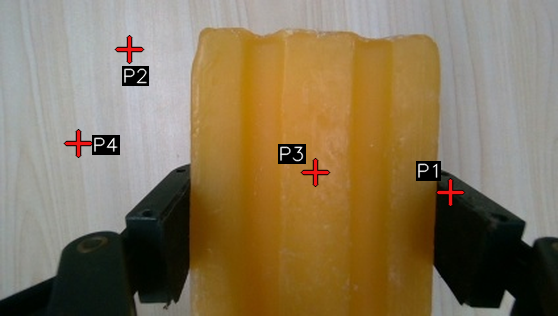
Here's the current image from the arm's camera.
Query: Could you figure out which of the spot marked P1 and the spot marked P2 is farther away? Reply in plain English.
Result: The spot marked P2.
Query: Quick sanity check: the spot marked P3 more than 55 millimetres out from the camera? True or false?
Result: True
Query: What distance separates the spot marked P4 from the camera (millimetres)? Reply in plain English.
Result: Maybe 185 millimetres.
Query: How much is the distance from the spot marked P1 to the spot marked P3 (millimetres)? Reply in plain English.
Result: Roughly 36 millimetres.
